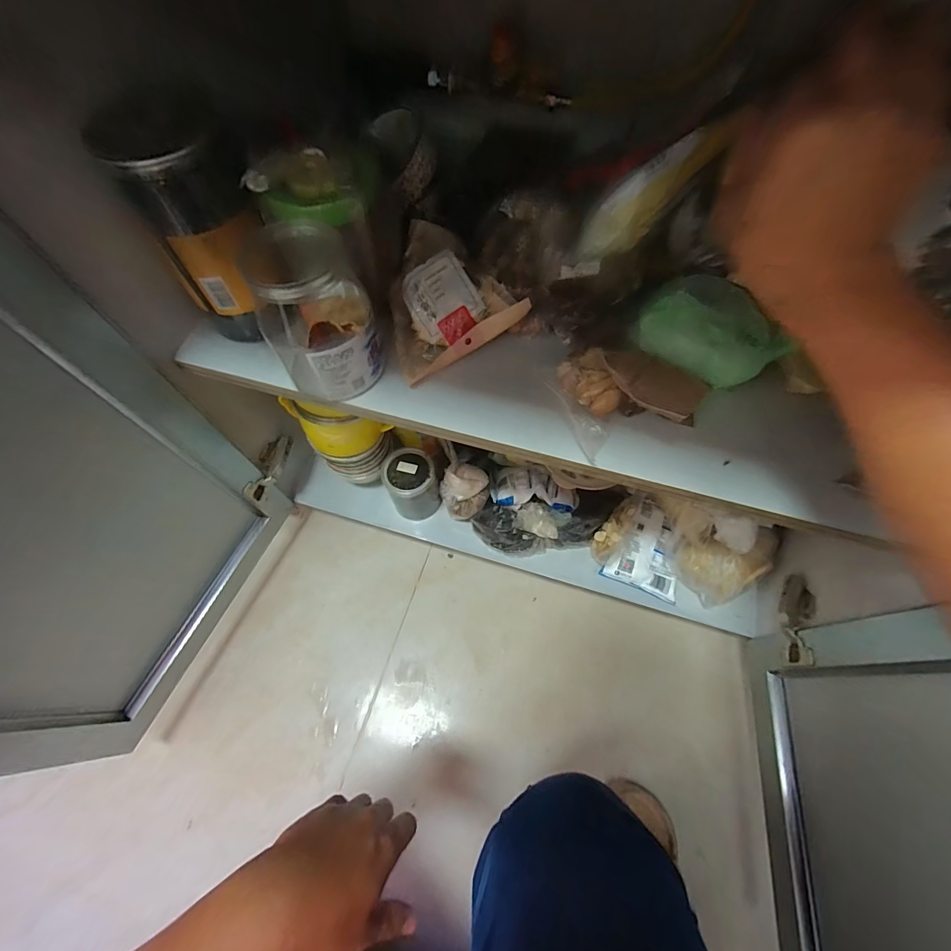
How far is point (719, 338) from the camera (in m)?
0.363
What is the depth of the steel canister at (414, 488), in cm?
68.5
